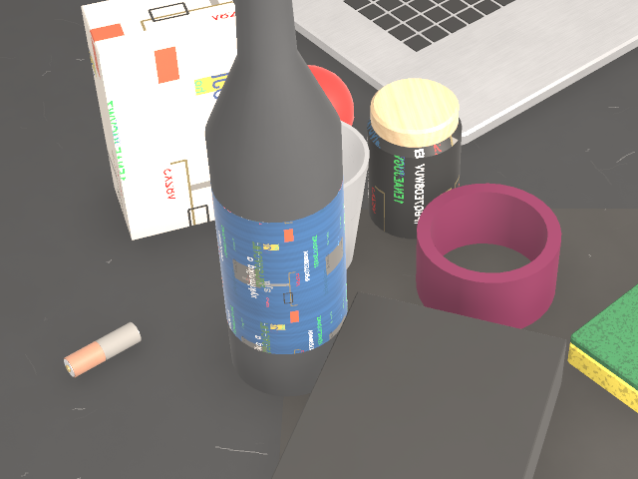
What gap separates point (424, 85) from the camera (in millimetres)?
944

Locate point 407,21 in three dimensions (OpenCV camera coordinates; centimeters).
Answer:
(7.2, -17.8, 114.8)

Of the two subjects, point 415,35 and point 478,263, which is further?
point 415,35

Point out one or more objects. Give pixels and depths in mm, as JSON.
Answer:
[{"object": "box", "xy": [159, 102], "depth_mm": 918}, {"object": "jar", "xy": [411, 152], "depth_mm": 922}]

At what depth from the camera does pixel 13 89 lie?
1.12 meters

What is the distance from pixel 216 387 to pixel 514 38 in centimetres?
41.1

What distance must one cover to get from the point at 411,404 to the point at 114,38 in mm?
298

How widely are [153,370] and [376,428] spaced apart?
0.17m

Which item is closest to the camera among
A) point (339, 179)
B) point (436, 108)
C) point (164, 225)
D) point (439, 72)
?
point (339, 179)

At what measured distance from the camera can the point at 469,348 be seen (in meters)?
0.85

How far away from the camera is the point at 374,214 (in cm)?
97.9

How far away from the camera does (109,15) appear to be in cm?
91.2

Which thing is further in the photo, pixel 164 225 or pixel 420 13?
pixel 420 13

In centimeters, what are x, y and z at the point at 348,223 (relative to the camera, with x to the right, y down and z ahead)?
(1.9, -1.1, 92.0)

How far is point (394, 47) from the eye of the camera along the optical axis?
3.686 feet

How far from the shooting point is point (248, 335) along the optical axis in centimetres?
85.5

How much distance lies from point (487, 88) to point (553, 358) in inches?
11.99

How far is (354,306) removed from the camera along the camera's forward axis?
0.88m
